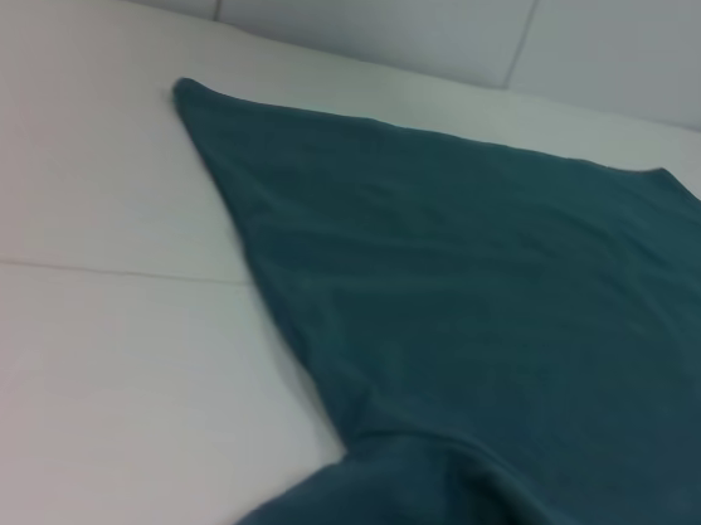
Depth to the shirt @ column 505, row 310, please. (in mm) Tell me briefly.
Looks like 439 millimeters.
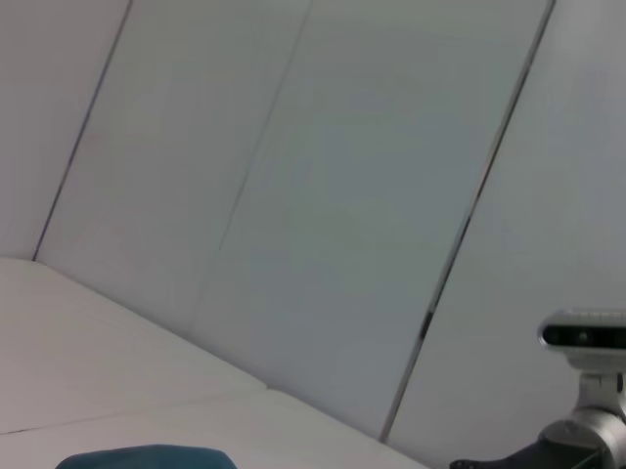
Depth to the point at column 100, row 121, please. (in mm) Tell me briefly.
Looks like 1177 millimeters.
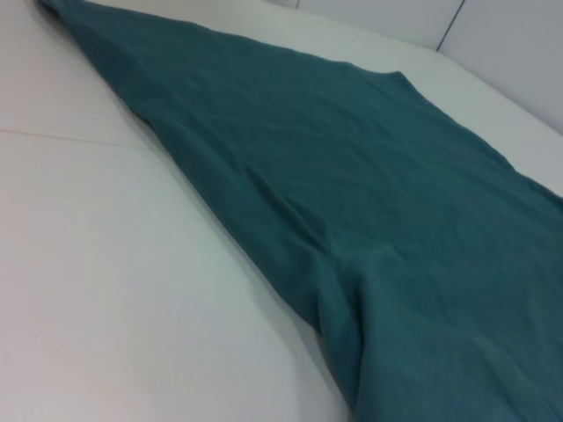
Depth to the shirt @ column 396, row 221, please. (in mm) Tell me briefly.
Looks like 428 millimeters.
